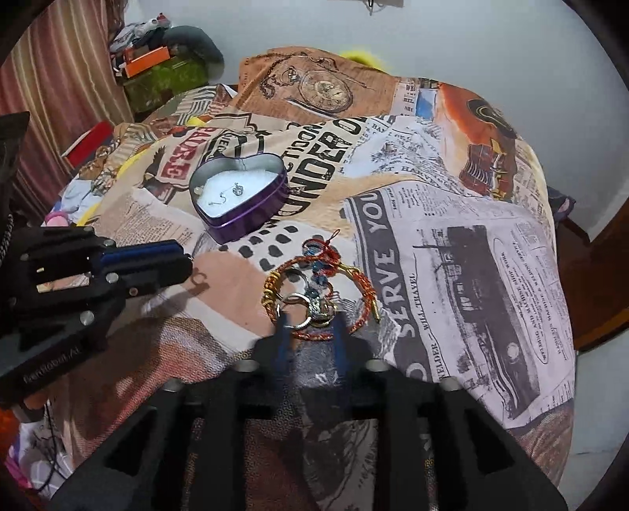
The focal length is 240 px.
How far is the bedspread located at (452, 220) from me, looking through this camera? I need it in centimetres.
19.1 cm

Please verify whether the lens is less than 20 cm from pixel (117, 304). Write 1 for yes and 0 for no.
1

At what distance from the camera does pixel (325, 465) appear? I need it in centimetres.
8.1 cm

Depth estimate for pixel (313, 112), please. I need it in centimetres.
44.7 cm

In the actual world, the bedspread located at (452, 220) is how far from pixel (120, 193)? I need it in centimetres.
43.9 cm

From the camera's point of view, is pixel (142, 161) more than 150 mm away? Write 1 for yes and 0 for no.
1

